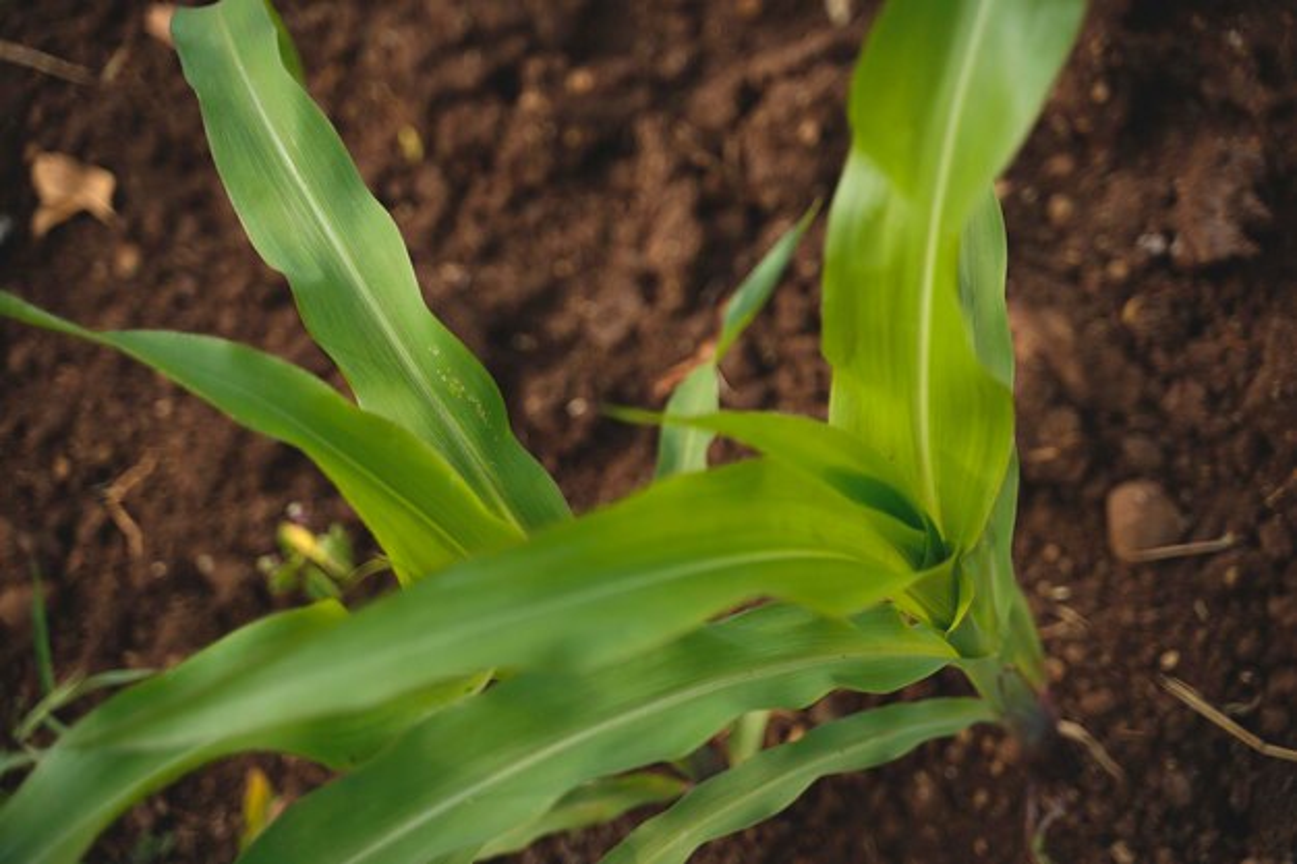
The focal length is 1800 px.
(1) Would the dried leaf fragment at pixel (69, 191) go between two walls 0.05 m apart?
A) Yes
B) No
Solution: A
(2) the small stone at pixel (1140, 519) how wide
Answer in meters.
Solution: 0.026 m
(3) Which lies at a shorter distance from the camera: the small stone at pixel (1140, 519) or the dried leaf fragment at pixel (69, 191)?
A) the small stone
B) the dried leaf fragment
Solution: A
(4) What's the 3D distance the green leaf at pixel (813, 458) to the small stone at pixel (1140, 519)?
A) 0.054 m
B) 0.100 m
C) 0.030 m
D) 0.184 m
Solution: D
